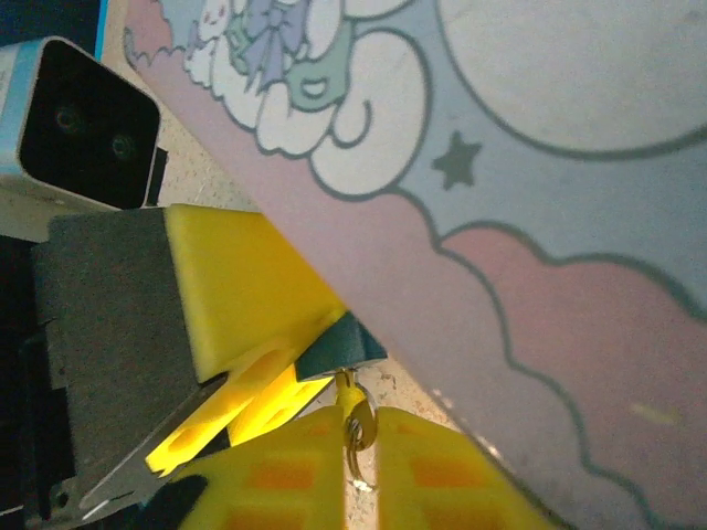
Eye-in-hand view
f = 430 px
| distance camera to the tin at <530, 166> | 1.7 inches. |
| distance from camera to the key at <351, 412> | 3.4 inches. |
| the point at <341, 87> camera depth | 2.4 inches. |
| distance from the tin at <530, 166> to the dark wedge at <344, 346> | 2.3 inches. |
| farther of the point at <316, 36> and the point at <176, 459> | The point at <176, 459>. |
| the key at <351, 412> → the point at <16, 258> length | 3.4 inches. |
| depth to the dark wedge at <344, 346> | 3.6 inches. |
